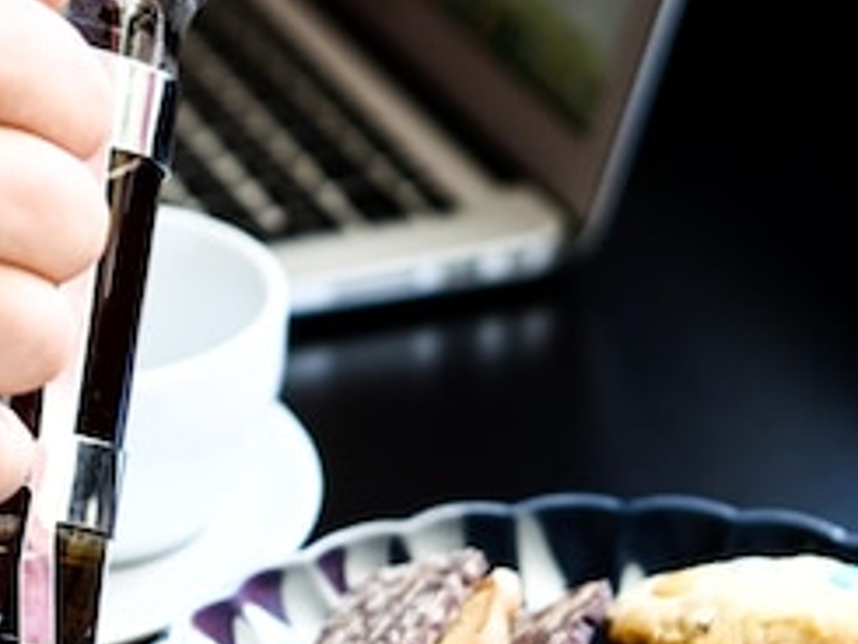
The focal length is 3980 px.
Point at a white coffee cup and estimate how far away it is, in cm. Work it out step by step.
Position in the image: (197, 376)
Edges: (162, 551), (229, 225)
Apparent size = √((229 - 162)² + (551 - 225)²) = 333 px
Actual size ≈ 7.0 cm
Distance from the camera = focal length · actual size / apparent size = 3980 · 7.0 / 333 = 83.7 cm
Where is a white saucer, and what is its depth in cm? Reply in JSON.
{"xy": [127, 593], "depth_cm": 85.0}
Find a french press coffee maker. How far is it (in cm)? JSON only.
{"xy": [78, 414], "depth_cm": 73.7}
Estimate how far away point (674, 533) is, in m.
0.833
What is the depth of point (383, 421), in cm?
95.2
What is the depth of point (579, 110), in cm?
100.0
